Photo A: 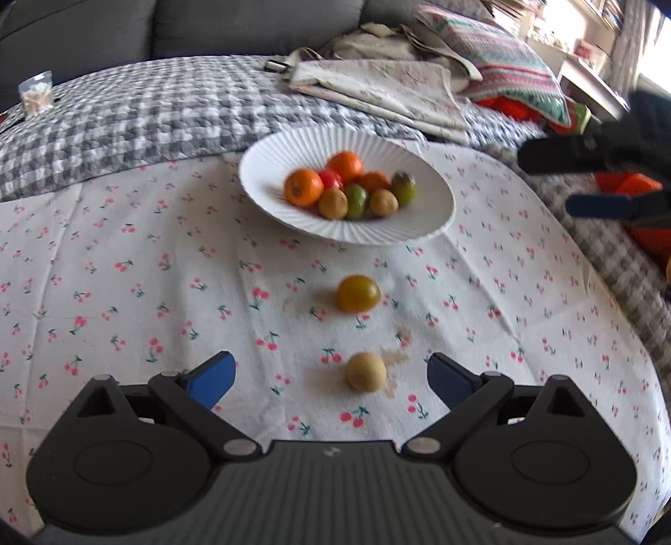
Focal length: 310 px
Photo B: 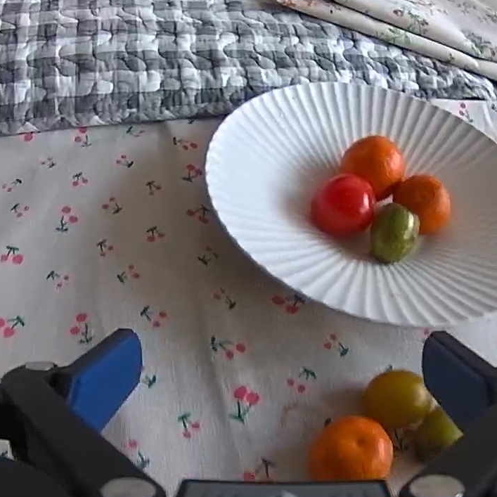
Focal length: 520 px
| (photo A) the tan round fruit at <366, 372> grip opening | 2.8 centimeters |
